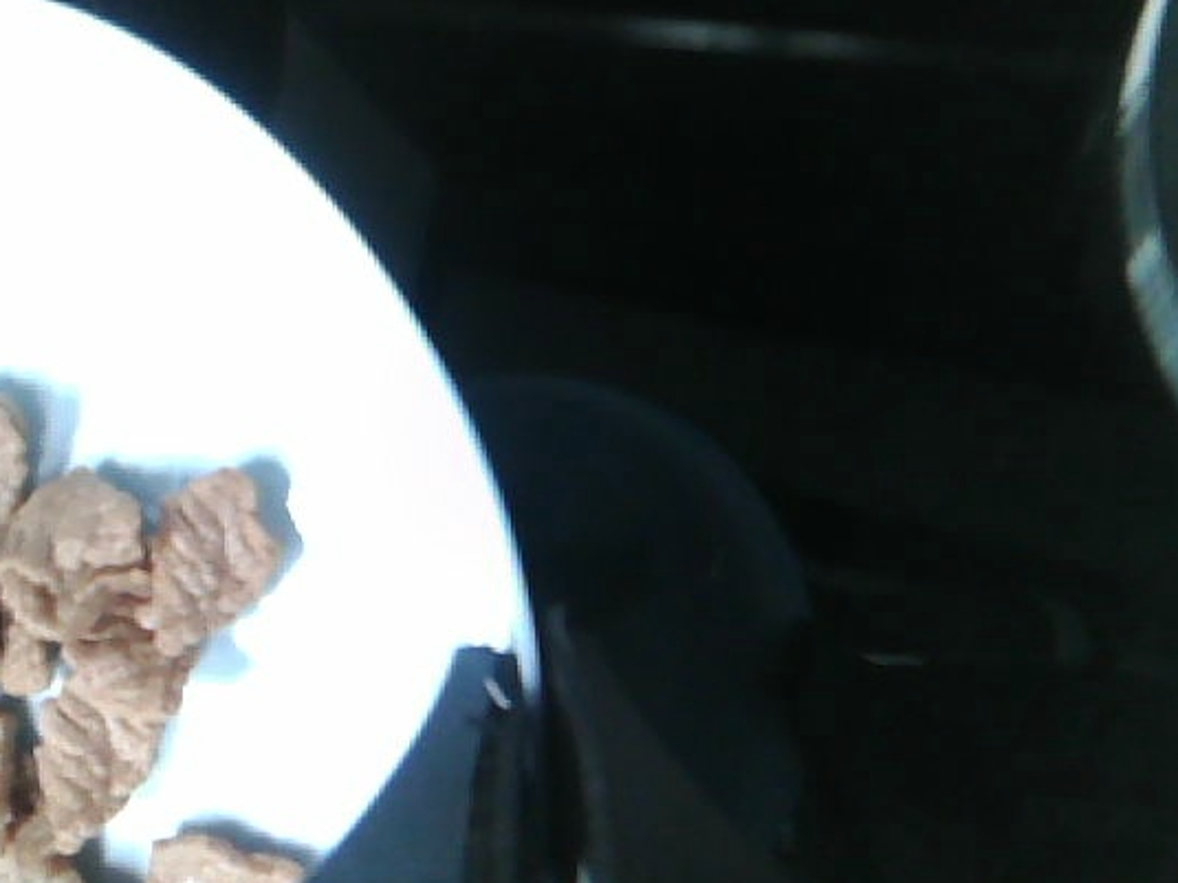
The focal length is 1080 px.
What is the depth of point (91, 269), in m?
0.142
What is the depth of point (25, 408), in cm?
15.4
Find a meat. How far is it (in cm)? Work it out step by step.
Pixel: (216, 558)
Opposite edges: (163, 505), (239, 613)
Apparent size = sqrt((239 - 163)**2 + (613 - 505)**2) = 132 px
Physical size ~ 1.7 cm
Depth = focal length * physical size / apparent size = 1080 * 1.7 / 132 = 13.9 cm
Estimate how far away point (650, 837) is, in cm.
7.6
